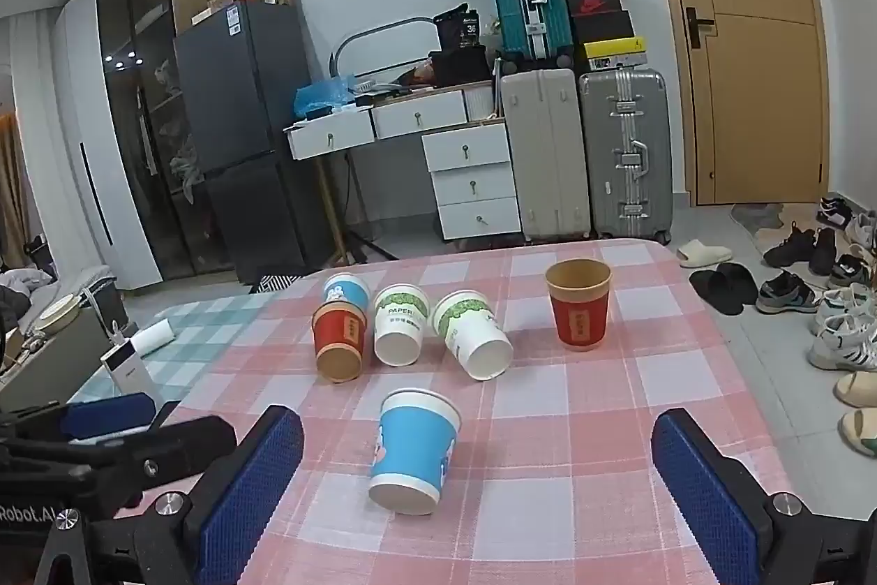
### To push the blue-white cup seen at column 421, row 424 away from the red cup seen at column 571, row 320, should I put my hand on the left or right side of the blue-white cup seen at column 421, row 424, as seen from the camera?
right

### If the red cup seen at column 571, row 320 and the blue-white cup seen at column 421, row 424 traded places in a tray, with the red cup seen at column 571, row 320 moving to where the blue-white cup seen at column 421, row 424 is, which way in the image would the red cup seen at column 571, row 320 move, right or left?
left

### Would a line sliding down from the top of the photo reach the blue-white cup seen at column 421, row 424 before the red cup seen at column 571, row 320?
no

